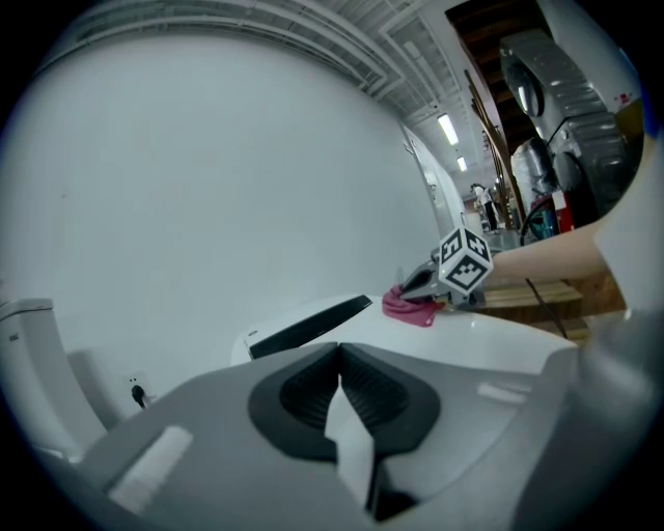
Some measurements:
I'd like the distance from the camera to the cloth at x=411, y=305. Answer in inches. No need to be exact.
12 inches
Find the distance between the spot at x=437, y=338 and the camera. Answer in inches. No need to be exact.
8 inches
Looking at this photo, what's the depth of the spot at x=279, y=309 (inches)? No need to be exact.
19 inches
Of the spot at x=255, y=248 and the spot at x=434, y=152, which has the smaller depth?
the spot at x=255, y=248
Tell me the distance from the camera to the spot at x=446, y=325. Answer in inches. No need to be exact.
9 inches
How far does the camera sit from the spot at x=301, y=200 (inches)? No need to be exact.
23 inches
